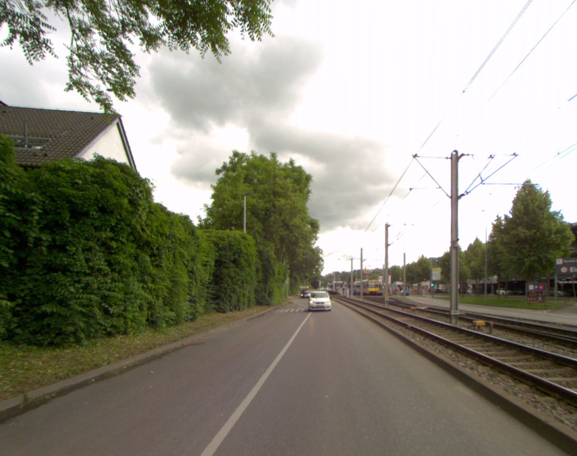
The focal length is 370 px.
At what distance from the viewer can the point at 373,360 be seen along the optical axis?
26.0 feet

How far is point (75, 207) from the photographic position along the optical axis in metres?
8.42

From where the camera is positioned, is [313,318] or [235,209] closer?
[313,318]

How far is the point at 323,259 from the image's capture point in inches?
3114

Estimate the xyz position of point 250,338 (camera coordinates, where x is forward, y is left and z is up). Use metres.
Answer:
(12.77, 1.30, -3.95)

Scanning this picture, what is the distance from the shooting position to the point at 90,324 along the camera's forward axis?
8.81m

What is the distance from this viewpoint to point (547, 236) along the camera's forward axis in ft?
110

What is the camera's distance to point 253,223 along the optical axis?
2820cm

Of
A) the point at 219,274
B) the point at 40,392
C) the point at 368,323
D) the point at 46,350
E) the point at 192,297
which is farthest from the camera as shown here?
the point at 219,274

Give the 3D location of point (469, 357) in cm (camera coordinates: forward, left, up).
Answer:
(713, -389, -275)

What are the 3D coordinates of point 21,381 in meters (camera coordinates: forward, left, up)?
(6.23, 4.38, -2.56)

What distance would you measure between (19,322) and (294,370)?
619cm

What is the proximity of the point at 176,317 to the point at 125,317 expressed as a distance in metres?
2.89

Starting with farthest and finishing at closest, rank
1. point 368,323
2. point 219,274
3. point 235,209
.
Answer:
point 235,209 → point 219,274 → point 368,323

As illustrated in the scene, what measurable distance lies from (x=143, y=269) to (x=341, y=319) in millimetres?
11454

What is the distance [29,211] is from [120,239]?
1.88 metres

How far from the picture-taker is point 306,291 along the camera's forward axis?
2702 inches

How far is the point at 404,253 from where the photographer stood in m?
56.7

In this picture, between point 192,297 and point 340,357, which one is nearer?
point 340,357

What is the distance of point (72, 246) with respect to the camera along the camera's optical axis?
8618 mm

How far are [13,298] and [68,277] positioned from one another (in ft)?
3.56

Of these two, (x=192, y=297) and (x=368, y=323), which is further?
(x=368, y=323)

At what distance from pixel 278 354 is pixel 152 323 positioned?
4.36m
